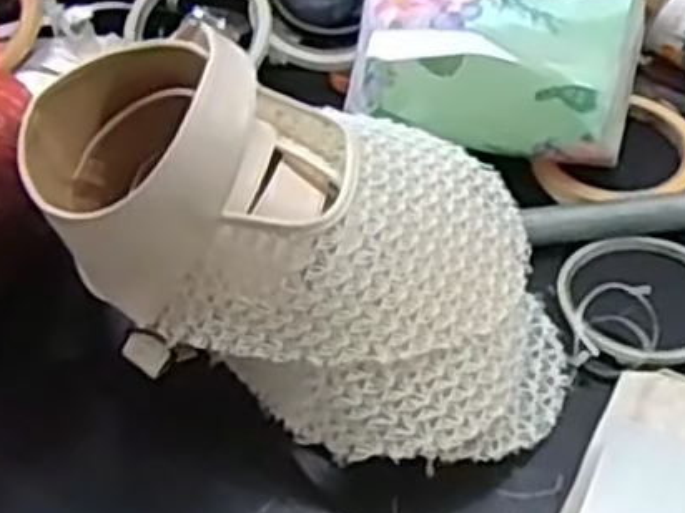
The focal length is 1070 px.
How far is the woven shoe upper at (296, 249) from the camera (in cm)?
47.9
